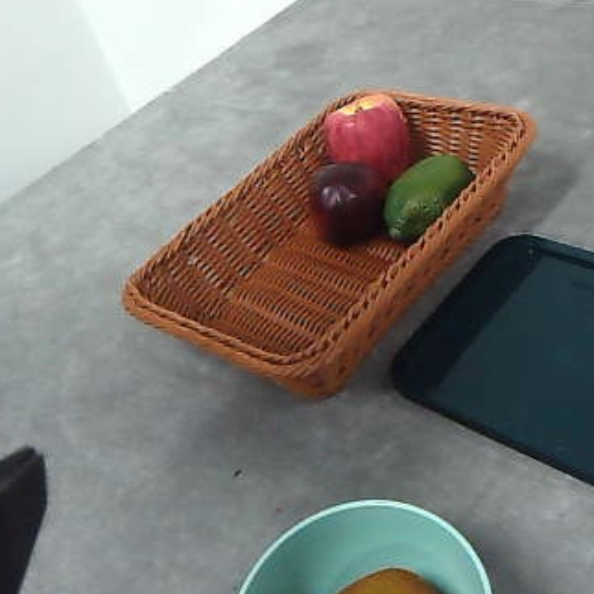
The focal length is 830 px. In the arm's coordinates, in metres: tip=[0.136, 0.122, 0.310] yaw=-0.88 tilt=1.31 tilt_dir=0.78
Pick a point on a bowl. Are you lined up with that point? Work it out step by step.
Bowl: pixel (279, 587)
Going straight down, the gripper lands: below the picture
Error right in the picture ≈ -0.110 m
Error up in the picture ≈ 0.154 m
Picture right, in the arm's axes = (cos(yaw), sin(yaw)) = (cos(-0.88), sin(-0.88)) = (0.637, -0.771)
Picture up, in the arm's axes = (-sin(yaw), cos(yaw)) = (0.771, 0.637)
Move = error right × picture right + error up × picture up = -0.110 × (0.637, -0.771) + 0.154 × (0.771, 0.637) = (0.049, 0.183) m
Goal = tip + move = (0.136, 0.122) + (0.049, 0.183) = (0.185, 0.305) m
Distance to move = √(0.049² + 0.183²) = 0.189 m
Lined up (within 0.02 m)? 0.189 ≥ 0.02, so no
